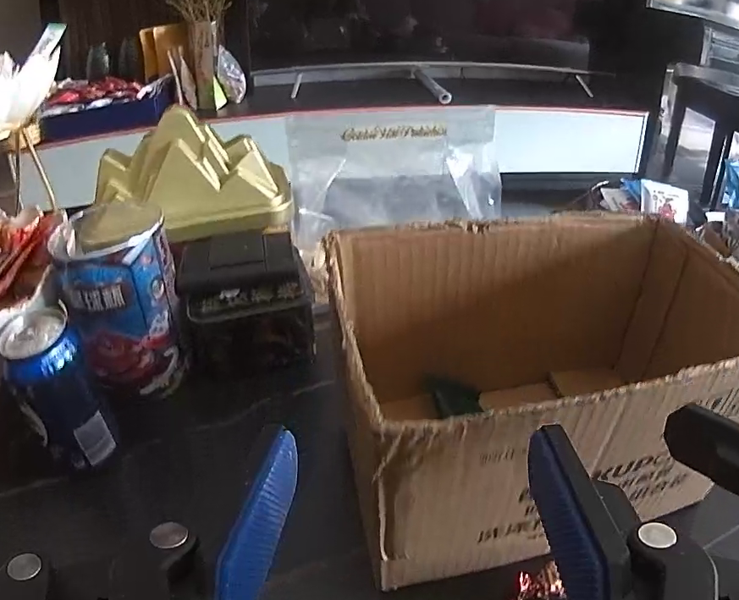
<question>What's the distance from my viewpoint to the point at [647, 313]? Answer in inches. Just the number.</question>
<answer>13.8</answer>
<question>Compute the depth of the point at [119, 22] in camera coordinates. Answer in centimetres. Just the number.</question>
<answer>139.9</answer>
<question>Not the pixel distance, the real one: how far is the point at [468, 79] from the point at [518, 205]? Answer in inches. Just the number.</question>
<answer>17.7</answer>
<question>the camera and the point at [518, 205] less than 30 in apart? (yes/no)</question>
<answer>No.</answer>
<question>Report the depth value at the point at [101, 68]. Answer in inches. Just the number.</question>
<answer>55.8</answer>
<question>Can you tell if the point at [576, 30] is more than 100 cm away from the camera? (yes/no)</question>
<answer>Yes.</answer>
